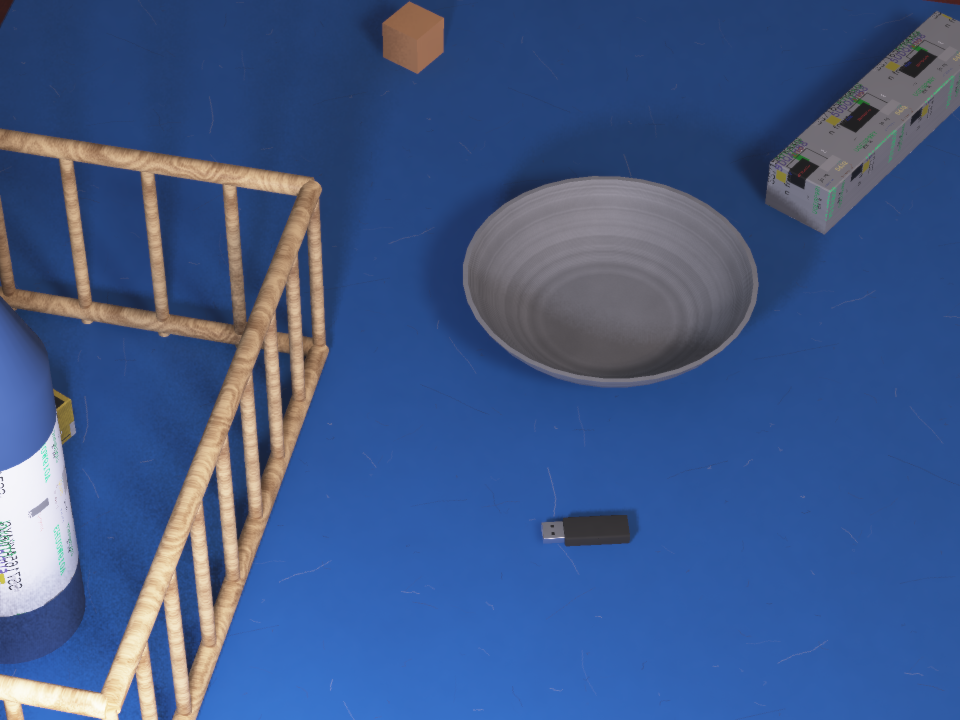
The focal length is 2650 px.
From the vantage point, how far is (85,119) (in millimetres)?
1707

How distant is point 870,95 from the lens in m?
1.675

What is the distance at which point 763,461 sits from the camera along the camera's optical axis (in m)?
1.508

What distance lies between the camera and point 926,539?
146.9 centimetres

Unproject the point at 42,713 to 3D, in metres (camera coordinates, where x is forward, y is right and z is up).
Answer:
(1.380, -0.228, -0.184)

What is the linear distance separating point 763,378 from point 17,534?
1.516 feet

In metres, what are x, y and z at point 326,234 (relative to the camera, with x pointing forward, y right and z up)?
(1.635, -0.095, 0.077)

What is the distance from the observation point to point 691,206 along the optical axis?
1.602 meters

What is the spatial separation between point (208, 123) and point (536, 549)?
0.410 meters

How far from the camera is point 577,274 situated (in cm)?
160.6

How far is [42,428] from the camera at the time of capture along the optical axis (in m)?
1.302

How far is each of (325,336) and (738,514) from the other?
10.40 inches

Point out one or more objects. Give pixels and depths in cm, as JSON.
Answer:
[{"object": "box", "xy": [869, 128], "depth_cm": 165.3}, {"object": "USB stick", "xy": [587, 530], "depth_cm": 146.1}]

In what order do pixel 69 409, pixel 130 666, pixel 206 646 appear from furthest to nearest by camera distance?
pixel 69 409 > pixel 206 646 > pixel 130 666

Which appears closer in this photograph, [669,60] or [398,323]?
[398,323]

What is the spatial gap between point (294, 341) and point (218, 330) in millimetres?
91

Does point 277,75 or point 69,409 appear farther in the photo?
point 277,75

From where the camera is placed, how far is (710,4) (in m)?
1.796
